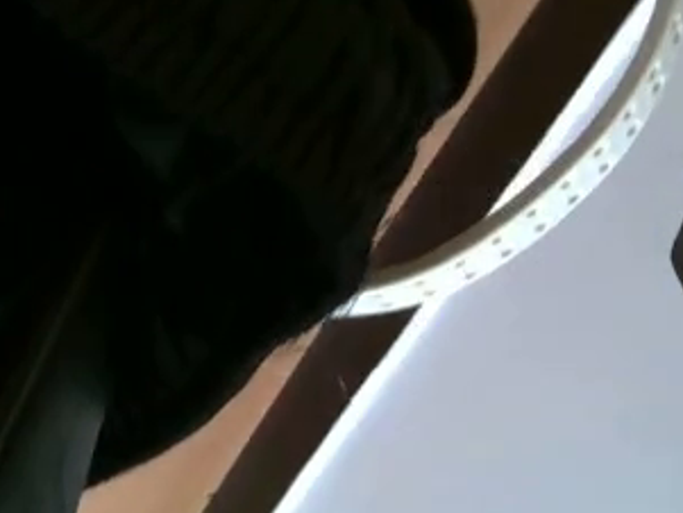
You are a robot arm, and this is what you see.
Operator: How far is the spot at (293, 391) from where the picture was taken, in inches? Roughly is fine.
Robot: 31
Operator: Can you estimate how far the spot at (654, 259) is from the spot at (486, 371), in inches? Roughly is fine.
Robot: 7
Operator: delta depth the spot at (459, 175) vs the spot at (654, 259), in inches? Roughly is fine.
Robot: 6
Operator: Which is closest to the camera between the spot at (357, 334) and the spot at (457, 373)?
Robot: spot at (457, 373)
Operator: How far off is the spot at (486, 371) from whoever took this picture, in inches? Roughly is fine.
Robot: 24
Operator: camera to the spot at (527, 477) distance pls
(Unit: inches) Roughly is fine.
Robot: 22
Operator: Estimate how far the spot at (357, 334) lies from the spot at (457, 373) in the physical scene. (Unit: inches) Roughly is fine.
Robot: 5
